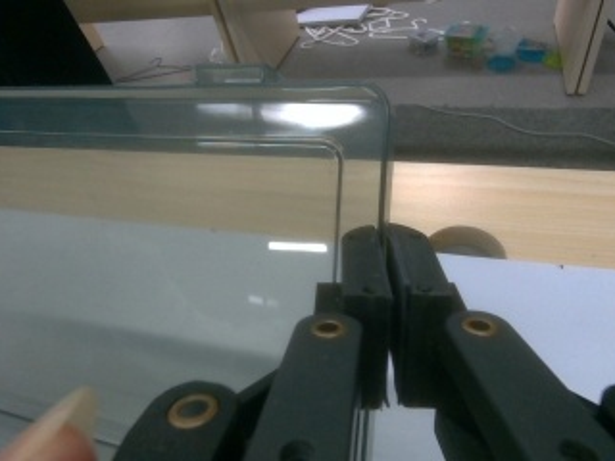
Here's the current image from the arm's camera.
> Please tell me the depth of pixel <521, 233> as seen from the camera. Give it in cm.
I'd estimate 24.3 cm.
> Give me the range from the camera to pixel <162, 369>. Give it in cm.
About 19.5 cm from the camera.
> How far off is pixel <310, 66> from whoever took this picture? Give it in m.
The camera is 1.836 m from pixel <310, 66>.
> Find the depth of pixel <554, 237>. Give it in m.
0.236 m or so.
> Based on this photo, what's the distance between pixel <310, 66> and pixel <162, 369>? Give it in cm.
Just about 182.1 cm.
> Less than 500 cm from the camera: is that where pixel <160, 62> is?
yep
